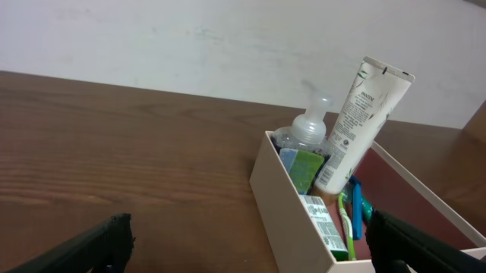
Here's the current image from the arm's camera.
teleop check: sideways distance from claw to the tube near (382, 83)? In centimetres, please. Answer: Right 16.1cm
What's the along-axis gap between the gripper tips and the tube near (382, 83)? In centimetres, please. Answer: 21.3cm
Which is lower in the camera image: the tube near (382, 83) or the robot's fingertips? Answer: The robot's fingertips
